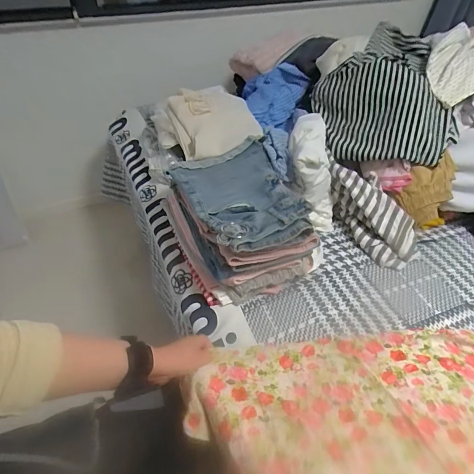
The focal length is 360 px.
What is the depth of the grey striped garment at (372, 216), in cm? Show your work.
Edge pixels: (329, 169), (418, 255)
Physical span ≈ 28.7 cm
Apparent span = √((418 - 329)² + (255 - 169)²) = 124 px
Distance = focal length × physical span / apparent span = 360 × 28.7 / 124 = 83.3 cm
